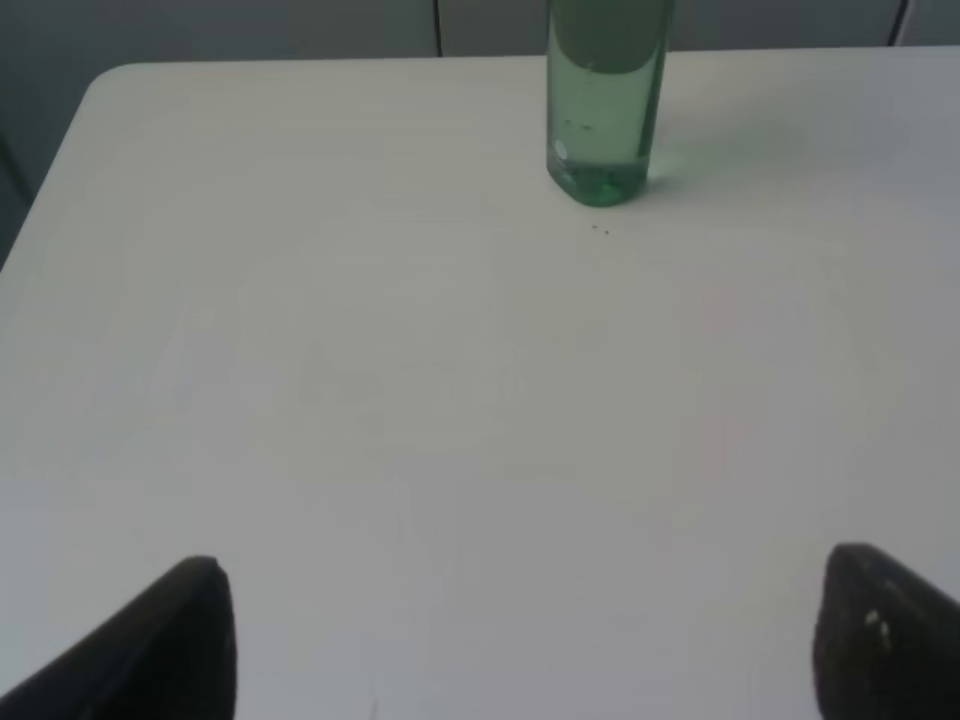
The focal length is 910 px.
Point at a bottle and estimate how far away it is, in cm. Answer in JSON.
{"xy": [606, 107], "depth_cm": 50.6}
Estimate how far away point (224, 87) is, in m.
0.652
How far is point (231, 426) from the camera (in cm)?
46.2
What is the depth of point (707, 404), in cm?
46.8
